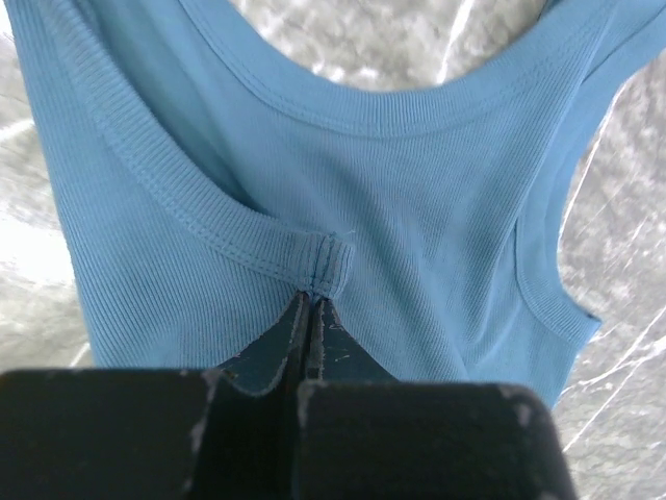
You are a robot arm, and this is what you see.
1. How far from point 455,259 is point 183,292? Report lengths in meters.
The distance is about 0.129 meters.
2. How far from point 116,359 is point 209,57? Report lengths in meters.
The distance is about 0.118 meters.
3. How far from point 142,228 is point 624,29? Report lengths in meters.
The distance is about 0.226 meters.
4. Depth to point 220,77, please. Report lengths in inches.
I'd say 5.8 inches.
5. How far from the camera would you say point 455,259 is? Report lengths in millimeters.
Approximately 204 millimeters.
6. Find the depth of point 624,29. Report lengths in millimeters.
Depth: 183 millimeters.
